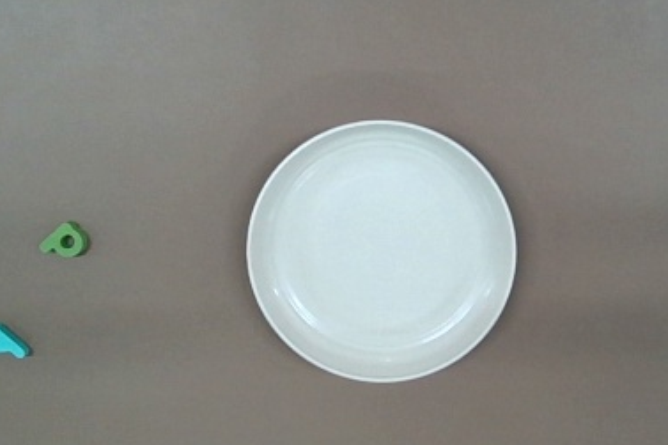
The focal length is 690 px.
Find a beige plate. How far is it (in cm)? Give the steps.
Position in the image: (380, 250)
Endpoints: (247, 251), (516, 251)
Span in the image = 516 - 247 = 269 px
Real span ~ 19.9 cm
Depth = focal length * real span / span in the image = 690 * 19.9 / 269 = 51.0 cm
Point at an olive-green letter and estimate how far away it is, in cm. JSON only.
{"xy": [62, 240], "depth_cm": 52.9}
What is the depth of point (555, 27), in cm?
49.7
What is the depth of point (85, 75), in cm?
50.9
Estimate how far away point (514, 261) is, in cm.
50.4
